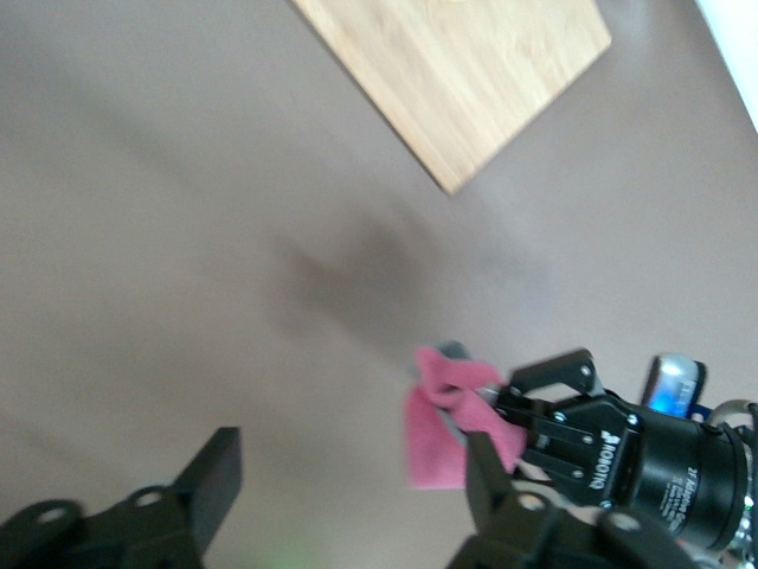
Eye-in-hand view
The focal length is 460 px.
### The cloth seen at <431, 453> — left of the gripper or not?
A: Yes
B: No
B

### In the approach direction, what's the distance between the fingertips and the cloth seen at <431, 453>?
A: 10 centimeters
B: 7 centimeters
A

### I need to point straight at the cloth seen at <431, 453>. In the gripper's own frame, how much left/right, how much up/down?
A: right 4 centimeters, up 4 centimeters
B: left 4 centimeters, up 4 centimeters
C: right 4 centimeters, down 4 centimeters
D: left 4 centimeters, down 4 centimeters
C

